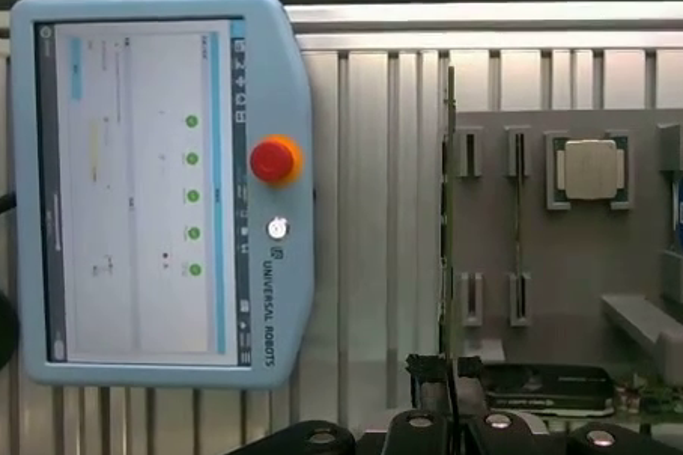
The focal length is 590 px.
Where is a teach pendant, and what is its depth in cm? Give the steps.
Location: (160, 183)
Edges: (15, 193), (312, 189)
Apparent size = sqrt((312 - 15)^2 + (193 - 189)^2) = 297 px
True size ≈ 23.1 cm
Distance = focal length * true size / apparent size = 590 * 23.1 / 297 = 45.9 cm
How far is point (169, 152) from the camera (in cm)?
44.6
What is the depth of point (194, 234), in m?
0.448
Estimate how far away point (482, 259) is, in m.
0.456
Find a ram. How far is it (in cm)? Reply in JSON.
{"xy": [551, 387], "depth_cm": 39.5}
